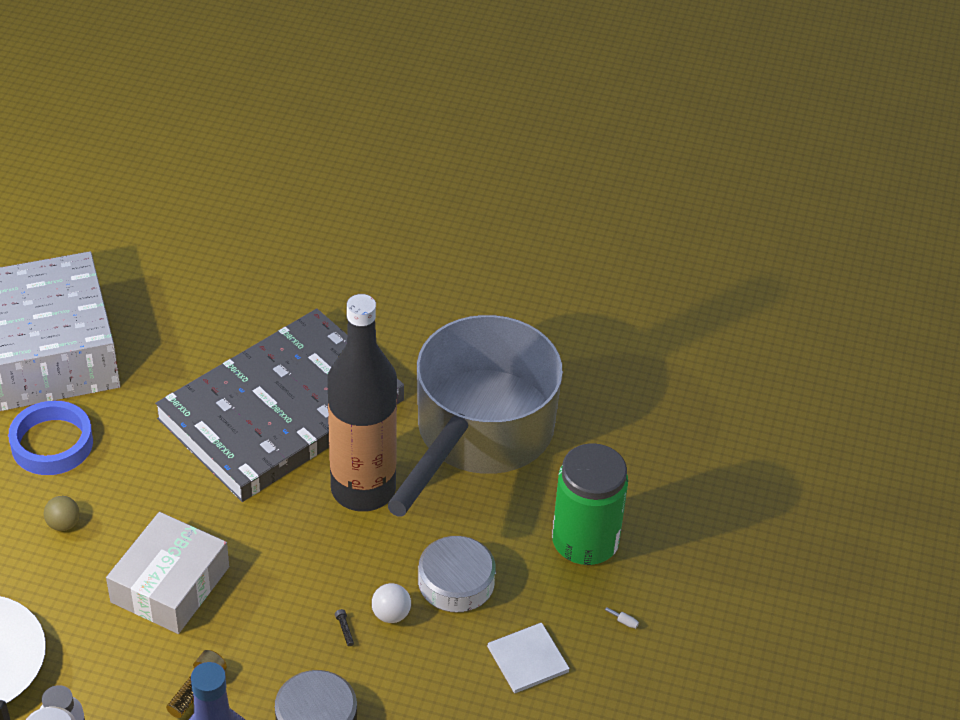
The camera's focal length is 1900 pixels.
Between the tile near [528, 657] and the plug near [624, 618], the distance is 0.12 meters.
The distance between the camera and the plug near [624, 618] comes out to 2.08 meters.
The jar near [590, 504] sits 2.06 meters from the camera.
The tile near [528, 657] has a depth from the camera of 2.05 meters.
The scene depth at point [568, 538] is 2.11 meters.
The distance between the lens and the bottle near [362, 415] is 2.06 meters.
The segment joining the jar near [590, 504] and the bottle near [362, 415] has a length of 0.27 meters.
